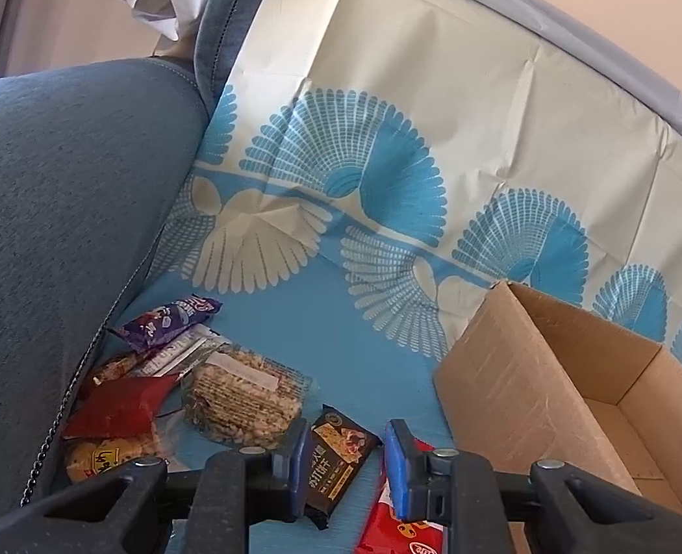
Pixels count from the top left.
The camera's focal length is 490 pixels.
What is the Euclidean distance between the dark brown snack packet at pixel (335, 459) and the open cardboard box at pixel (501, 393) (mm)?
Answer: 148
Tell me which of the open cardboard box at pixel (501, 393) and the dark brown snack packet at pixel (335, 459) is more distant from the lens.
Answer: open cardboard box
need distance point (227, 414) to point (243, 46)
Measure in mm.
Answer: 456
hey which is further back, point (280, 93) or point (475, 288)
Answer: point (475, 288)
